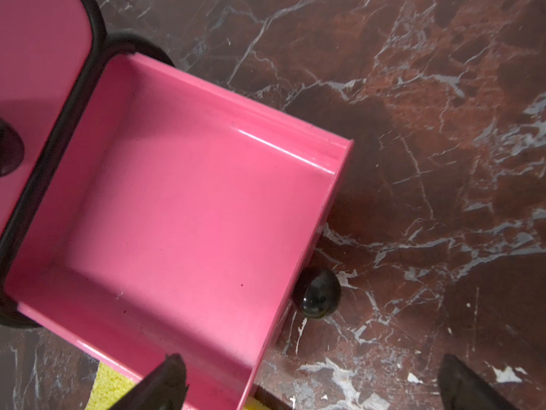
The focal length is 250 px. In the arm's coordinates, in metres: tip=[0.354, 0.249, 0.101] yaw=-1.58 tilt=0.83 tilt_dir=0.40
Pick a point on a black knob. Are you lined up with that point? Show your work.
Black knob: pixel (316, 293)
Spot straight below the gripper: (363, 335)
Offset right in the image ≈ -0.017 m
Offset up in the image ≈ 0.026 m
Image right, in the arm's axes = (cos(yaw), sin(yaw)) = (cos(-1.58), sin(-1.58)) = (-0.009, -1.000)
Image up, in the arm's axes = (-sin(yaw), cos(yaw)) = (1.000, -0.009)
Move = offset right * image right + offset up * image up = -0.017 * (-0.009, -1.000) + 0.026 * (1.000, -0.009) = (0.026, 0.017) m
Target = tip + move = (0.354, 0.249) + (0.026, 0.017) = (0.380, 0.266) m
Distance to move = sqrt(0.026^2 + 0.017^2) = 0.031 m
Lined up (within 0.02 m)? 0.031 >= 0.02, so no
